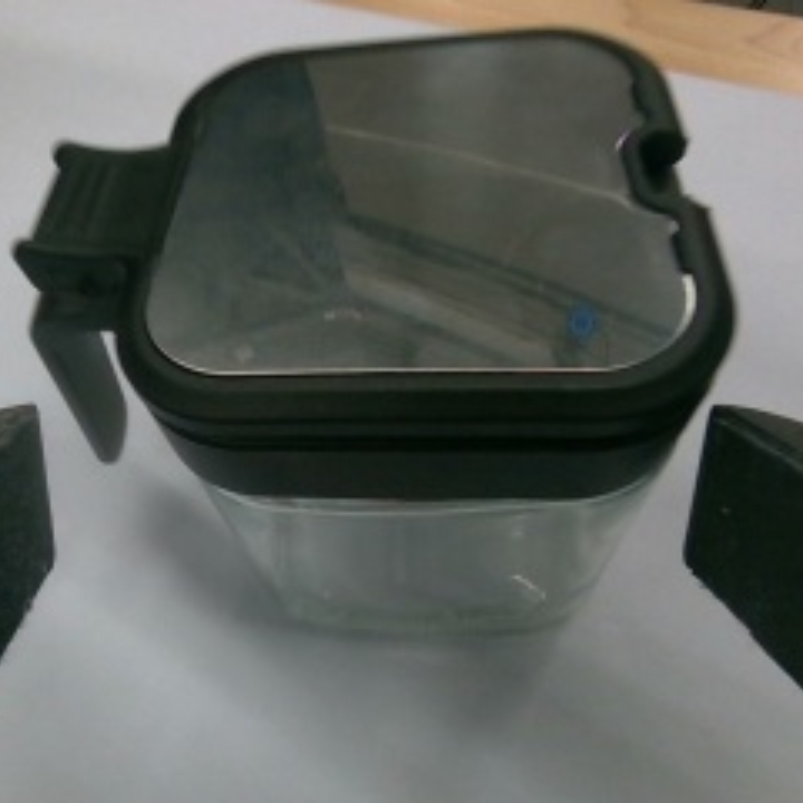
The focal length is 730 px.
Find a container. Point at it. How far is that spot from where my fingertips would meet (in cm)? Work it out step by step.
Where the fingertips would meet: pixel (367, 443), depth ≈ 11.2 cm
Container: pixel (396, 276), depth ≈ 8.9 cm
Ahead = object depth − fingertip depth = 8.9 − 11.2 = -2.3 cm
Right of the fingertips ≈ 0.2 cm
Down from the fingertips ≈ -2.2 cm
Straight-line distance = √(ahead² + right² + down²) = √((-2.3)² + 0.2² + (-2.2)²) = 3.2 cm
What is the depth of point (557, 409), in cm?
7.8
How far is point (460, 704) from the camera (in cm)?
14.2
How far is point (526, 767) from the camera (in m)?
0.134
